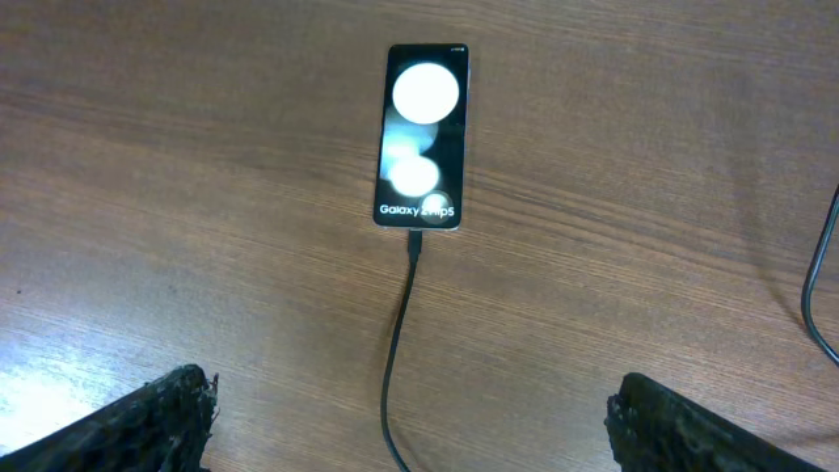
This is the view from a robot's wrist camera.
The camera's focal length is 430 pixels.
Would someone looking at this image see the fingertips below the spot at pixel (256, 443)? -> No.
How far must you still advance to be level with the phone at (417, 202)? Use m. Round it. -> 0.25 m.
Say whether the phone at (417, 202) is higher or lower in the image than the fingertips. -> Higher.
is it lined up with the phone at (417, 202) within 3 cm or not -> No.
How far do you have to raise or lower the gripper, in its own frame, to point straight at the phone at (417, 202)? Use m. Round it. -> 0.05 m down.
